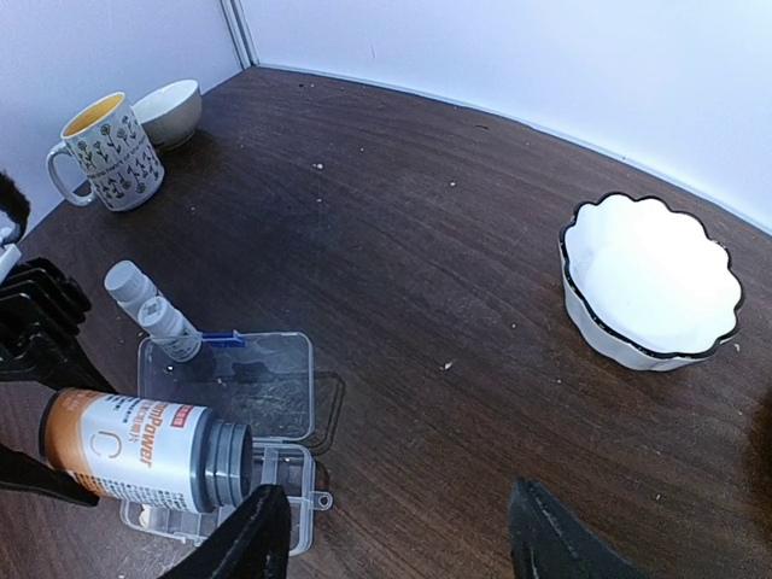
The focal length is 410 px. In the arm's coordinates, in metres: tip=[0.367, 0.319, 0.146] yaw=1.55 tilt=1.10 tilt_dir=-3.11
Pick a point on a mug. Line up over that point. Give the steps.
Mug: at (105, 139)
Going straight down, the gripper lands at: (425, 540)
Offset right in the image ≈ -0.305 m
Offset up in the image ≈ 0.318 m
Image right, in the arm's axes = (cos(yaw), sin(yaw)) = (cos(1.55), sin(1.55)) = (0.021, 1.000)
Image up, in the arm's axes = (-sin(yaw), cos(yaw)) = (-1.000, 0.021)
Move = offset right × image right + offset up × image up = -0.305 × (0.021, 1.000) + 0.318 × (-1.000, 0.021) = (-0.324, -0.298) m
Goal = tip + move = (0.367, 0.319) + (-0.324, -0.298) = (0.043, 0.021) m
Distance to move = √((-0.324)² + (-0.298)²) = 0.440 m
Lined up to begin with (within 0.02 m)? 0.440 ≥ 0.02, so no
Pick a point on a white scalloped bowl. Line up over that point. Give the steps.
White scalloped bowl: at (653, 288)
Going straight down, the gripper lands at: (425, 540)
Offset right in the image ≈ 0.178 m
Offset up in the image ≈ 0.148 m
Image right, in the arm's axes = (cos(yaw), sin(yaw)) = (cos(1.55), sin(1.55)) = (0.021, 1.000)
Image up, in the arm's axes = (-sin(yaw), cos(yaw)) = (-1.000, 0.021)
Move = offset right × image right + offset up × image up = 0.178 × (0.021, 1.000) + 0.148 × (-1.000, 0.021) = (-0.144, 0.181) m
Goal = tip + move = (0.367, 0.319) + (-0.144, 0.181) = (0.223, 0.500) m
Distance to move = √((-0.144)² + 0.181²) = 0.231 m
Lined up to begin with (within 0.02 m)? 0.231 ≥ 0.02, so no
